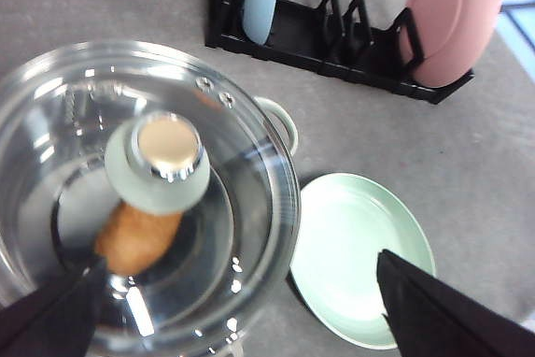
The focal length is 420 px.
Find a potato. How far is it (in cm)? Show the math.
Location: (133, 236)
Opposite edges: (98, 234), (168, 247)
Size in the image = √((168 - 98)² + (247 - 234)²) = 71 px
Physical size ≈ 5.6 cm
Depth = focal length · physical size / size in the image = 420 · 5.6 / 71 = 33.1 cm
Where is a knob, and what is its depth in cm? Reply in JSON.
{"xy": [159, 162], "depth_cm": 26.1}
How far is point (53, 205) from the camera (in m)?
0.375
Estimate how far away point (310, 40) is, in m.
0.663
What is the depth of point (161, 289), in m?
0.392
